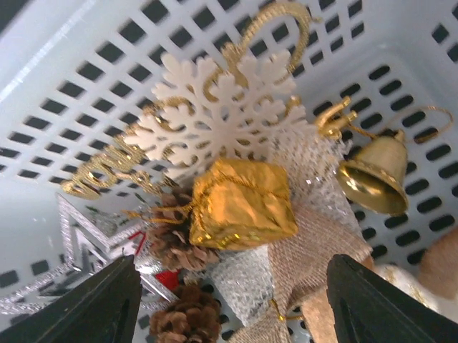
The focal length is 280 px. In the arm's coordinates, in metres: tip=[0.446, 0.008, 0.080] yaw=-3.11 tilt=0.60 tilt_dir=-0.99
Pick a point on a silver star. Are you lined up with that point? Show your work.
Silver star: pixel (79, 243)
Spot straight below the gripper: (255, 252)
Offset right in the image ≈ -0.090 m
Offset up in the image ≈ 0.000 m
Image right, in the arm's axes = (cos(yaw), sin(yaw)) = (cos(-3.11), sin(-3.11)) = (-1.000, -0.032)
Image up, in the arm's axes = (-sin(yaw), cos(yaw)) = (0.032, -1.000)
Move = offset right × image right + offset up × image up = -0.090 × (-1.000, -0.032) + 0.000 × (0.032, -1.000) = (0.090, 0.003) m
New position = tip + move = (0.446, 0.008) + (0.090, 0.003) = (0.536, 0.011) m
Distance to move = √(0.090² + 0.003²) = 0.090 m
Lined up (within 0.02 m)? 0.090 ≥ 0.02, so no
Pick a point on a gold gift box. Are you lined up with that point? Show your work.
Gold gift box: pixel (243, 204)
Spot straight below the gripper: (255, 252)
Offset right in the image ≈ 0.000 m
Offset up in the image ≈ 0.022 m
Image right, in the arm's axes = (cos(yaw), sin(yaw)) = (cos(-3.11), sin(-3.11)) = (-1.000, -0.032)
Image up, in the arm's axes = (-sin(yaw), cos(yaw)) = (0.032, -1.000)
Move = offset right × image right + offset up × image up = 0.000 × (-1.000, -0.032) + 0.022 × (0.032, -1.000) = (0.001, -0.022) m
New position = tip + move = (0.446, 0.008) + (0.001, -0.022) = (0.447, -0.014) m
Distance to move = √(0.001² + (-0.022)²) = 0.022 m
Lined up (within 0.02 m)? 0.022 ≥ 0.02, so no
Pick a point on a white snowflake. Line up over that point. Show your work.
White snowflake: pixel (222, 107)
Spot straight below the gripper: (255, 252)
Offset right in the image ≈ -0.011 m
Offset up in the image ≈ 0.062 m
Image right, in the arm's axes = (cos(yaw), sin(yaw)) = (cos(-3.11), sin(-3.11)) = (-1.000, -0.032)
Image up, in the arm's axes = (-sin(yaw), cos(yaw)) = (0.032, -1.000)
Move = offset right × image right + offset up × image up = -0.011 × (-1.000, -0.032) + 0.062 × (0.032, -1.000) = (0.013, -0.062) m
New position = tip + move = (0.446, 0.008) + (0.013, -0.062) = (0.459, -0.054) m
Distance to move = √(0.013² + (-0.062)²) = 0.063 m
Lined up before moving (within 0.02 m)? 0.063 ≥ 0.02, so no
